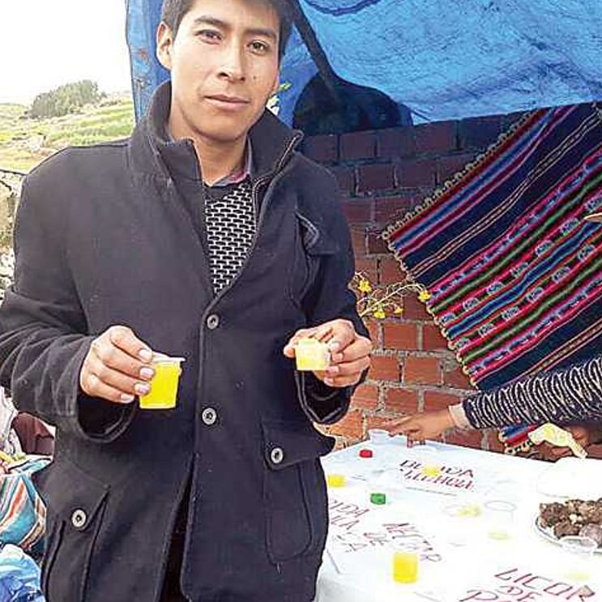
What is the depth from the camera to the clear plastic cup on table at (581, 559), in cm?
181.0
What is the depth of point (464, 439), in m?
3.84
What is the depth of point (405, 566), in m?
1.75
